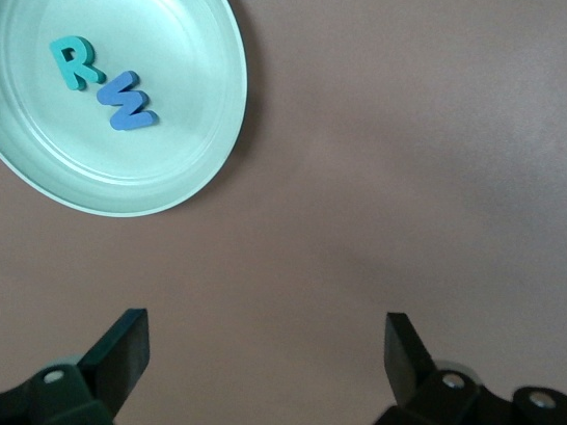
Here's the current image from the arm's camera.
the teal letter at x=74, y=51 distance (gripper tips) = 9.2 inches.
